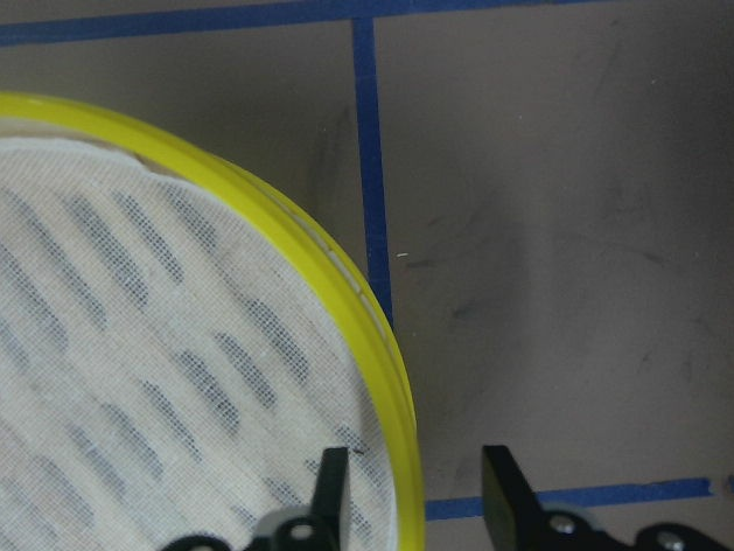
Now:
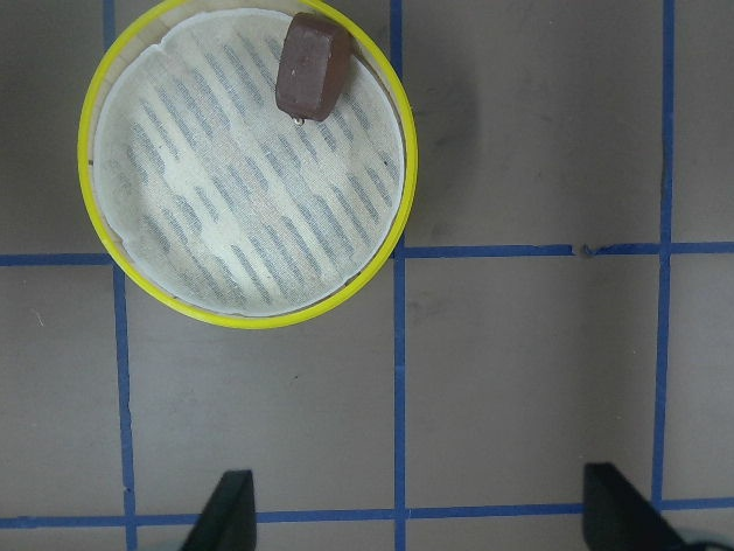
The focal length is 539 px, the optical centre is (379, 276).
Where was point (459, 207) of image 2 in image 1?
[501, 425]
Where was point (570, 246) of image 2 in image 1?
[704, 481]
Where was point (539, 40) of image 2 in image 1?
[633, 116]
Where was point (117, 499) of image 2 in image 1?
out of view
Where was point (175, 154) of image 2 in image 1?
out of view
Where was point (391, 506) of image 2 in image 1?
out of view
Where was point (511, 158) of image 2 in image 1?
[592, 332]
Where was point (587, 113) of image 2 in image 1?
[727, 244]
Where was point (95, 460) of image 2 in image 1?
out of view
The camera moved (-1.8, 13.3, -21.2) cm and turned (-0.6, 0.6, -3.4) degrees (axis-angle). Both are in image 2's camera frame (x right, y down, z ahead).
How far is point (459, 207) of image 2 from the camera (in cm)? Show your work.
Match in image 1: (501, 425)
Lens distortion: small
Without the rotation = (501, 425) rotated by (0.6, -0.6, 3.4) degrees = (486, 425)
Disparity in y = 425 - 207 = 218 px
Pixels from centre = 425 - 276 = 149 px
Depth = (focal length · move down - pixels from centre · move ahead) / disparity = (539 · 13.3 - 149 · (-21.2)) / 218 = (7168.7 - (-3158.8)) / 218 = 10327.5 / 218 = 47.4 cm
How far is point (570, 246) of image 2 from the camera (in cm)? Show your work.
Match in image 1: (704, 481)
Lens distortion: small
Without the rotation = (704, 481) rotated by (0.6, -0.6, 3.4) degrees = (683, 492)
Disparity in y = 492 - 246 = 246 px
Pixels from centre = 492 - 276 = 216 px
Depth = (focal length · move down - pixels from centre · move ahead) / disparity = (539 · 13.3 - 216 · (-21.2)) / 246 = (7168.7 - (-4579.2)) / 246 = 11747.9 / 246 = 47.8 cm
